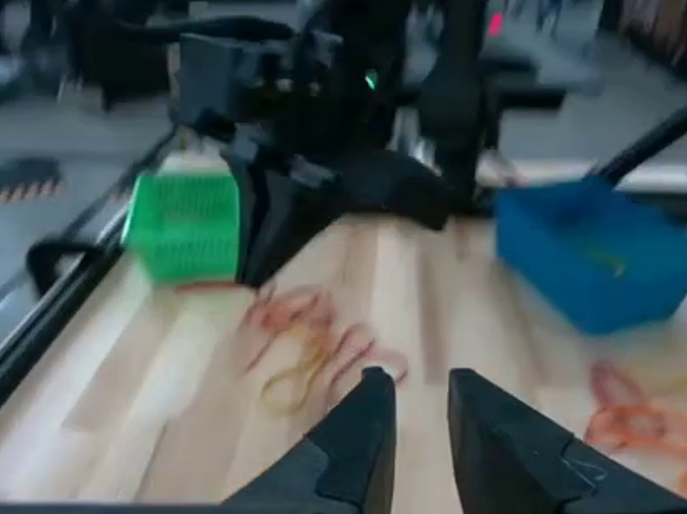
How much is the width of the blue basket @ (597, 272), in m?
About 0.202 meters
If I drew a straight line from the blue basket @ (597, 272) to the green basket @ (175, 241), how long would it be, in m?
About 0.373 meters
